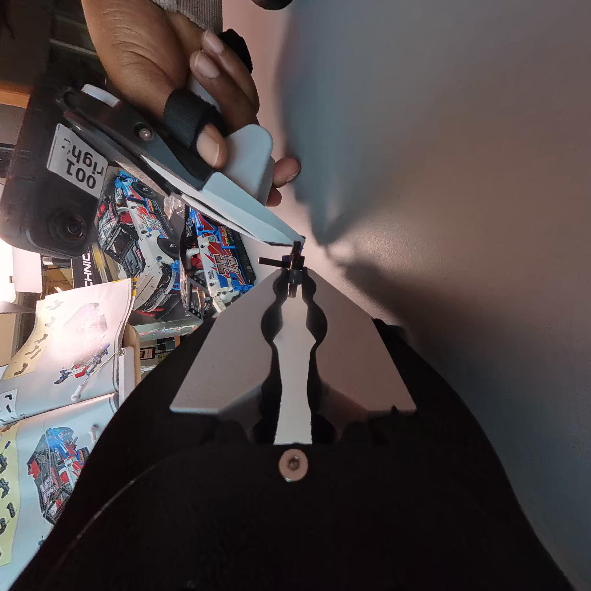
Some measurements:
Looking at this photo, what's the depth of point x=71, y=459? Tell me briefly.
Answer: 15 inches or so.
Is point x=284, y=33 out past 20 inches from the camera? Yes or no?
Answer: No.
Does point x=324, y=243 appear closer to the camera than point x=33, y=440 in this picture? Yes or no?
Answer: Yes.
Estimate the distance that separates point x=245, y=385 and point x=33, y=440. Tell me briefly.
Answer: About 21 inches apart.
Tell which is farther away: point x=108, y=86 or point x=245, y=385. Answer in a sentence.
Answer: I'd go with point x=108, y=86.
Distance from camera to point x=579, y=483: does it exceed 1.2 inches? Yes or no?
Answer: Yes.
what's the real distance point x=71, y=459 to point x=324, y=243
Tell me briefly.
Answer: Estimated: 20 inches.
